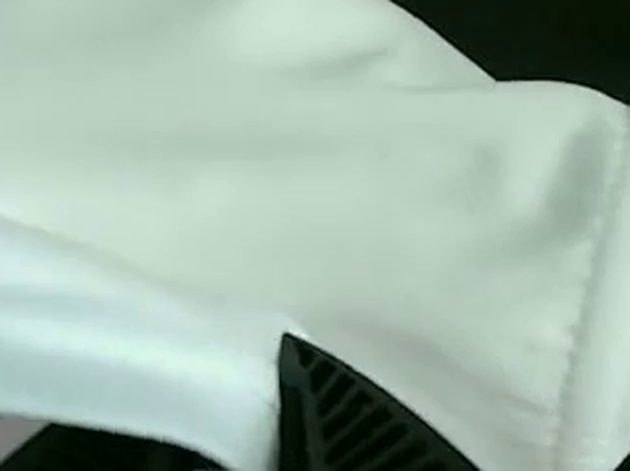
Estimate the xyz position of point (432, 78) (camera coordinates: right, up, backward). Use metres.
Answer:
(0.018, 0.024, -0.136)

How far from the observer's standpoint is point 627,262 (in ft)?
0.452

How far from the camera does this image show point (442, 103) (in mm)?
135

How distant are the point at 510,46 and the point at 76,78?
0.257 ft

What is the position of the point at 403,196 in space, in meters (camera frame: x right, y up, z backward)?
(0.013, 0.006, -0.135)

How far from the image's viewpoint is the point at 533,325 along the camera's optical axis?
0.451 feet

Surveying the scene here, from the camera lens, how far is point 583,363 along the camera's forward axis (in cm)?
13.8

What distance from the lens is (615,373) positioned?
13.8 centimetres

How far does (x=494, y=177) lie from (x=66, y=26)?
0.067 m

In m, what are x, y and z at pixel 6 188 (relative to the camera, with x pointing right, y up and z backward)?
(-0.043, 0.007, -0.124)

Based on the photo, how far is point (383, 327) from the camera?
0.440 feet

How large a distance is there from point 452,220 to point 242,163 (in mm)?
33

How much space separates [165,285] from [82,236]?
14 millimetres

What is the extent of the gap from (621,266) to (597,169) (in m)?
0.015

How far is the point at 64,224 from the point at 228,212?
0.023 m

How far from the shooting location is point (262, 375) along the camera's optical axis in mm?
127

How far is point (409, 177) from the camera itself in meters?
0.135

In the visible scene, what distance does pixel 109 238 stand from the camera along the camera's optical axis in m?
0.127
